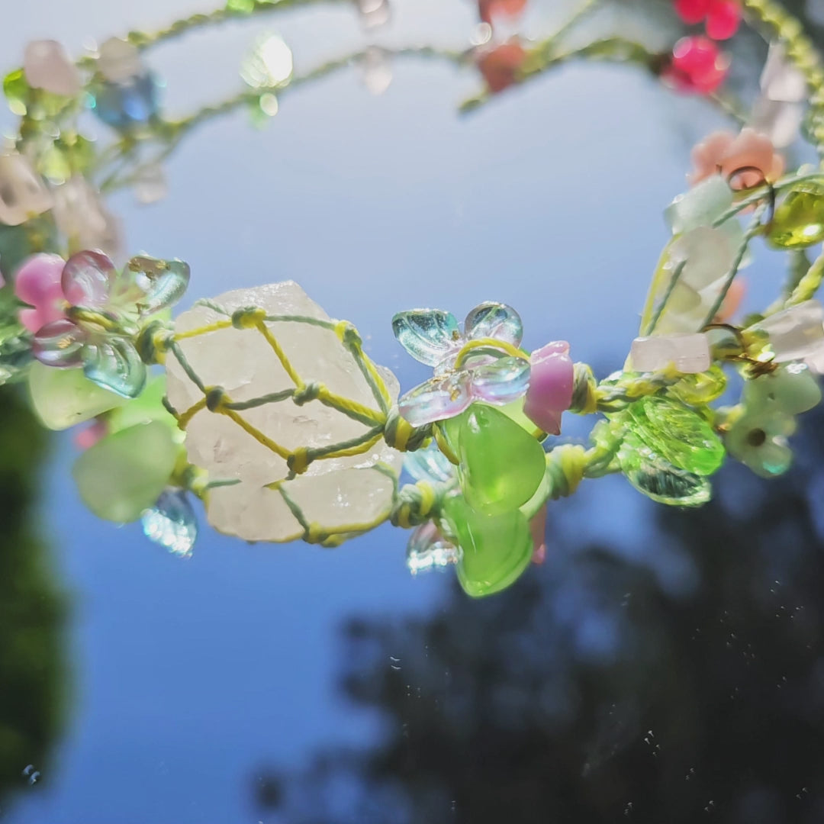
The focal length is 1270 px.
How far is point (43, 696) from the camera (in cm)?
16.7
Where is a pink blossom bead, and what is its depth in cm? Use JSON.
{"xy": [549, 385], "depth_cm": 11.9}
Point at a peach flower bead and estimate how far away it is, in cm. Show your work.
Position in the image: (737, 158)
Endpoints: (692, 157), (783, 159)
Apparent span = sqrt((783 - 692)**2 + (159 - 157)**2) = 91 px
Physical span ~ 1.0 cm
Distance = focal length * physical span / apparent span = 1270 * 1.0 / 91 = 14.0 cm
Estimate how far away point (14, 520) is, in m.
0.18
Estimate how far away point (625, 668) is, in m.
0.17
